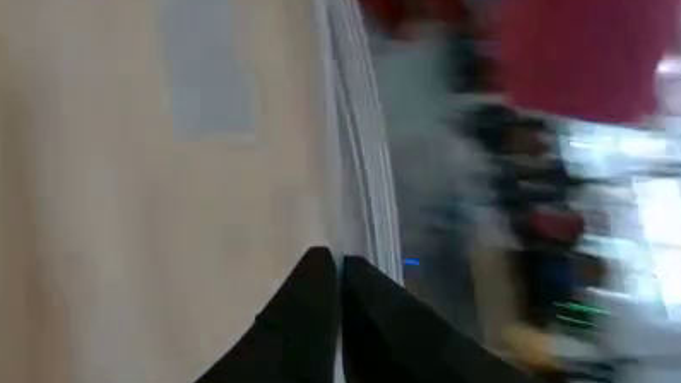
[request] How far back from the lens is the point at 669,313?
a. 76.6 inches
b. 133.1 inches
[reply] b.
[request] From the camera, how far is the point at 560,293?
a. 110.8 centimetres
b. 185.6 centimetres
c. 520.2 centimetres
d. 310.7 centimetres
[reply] d.
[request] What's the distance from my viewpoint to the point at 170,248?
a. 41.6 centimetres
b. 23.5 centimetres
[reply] b.
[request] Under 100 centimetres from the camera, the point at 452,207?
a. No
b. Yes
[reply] a.
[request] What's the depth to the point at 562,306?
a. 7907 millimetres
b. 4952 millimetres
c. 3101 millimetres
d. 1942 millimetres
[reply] c.
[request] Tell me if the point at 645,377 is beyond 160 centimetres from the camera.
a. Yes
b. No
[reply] a.
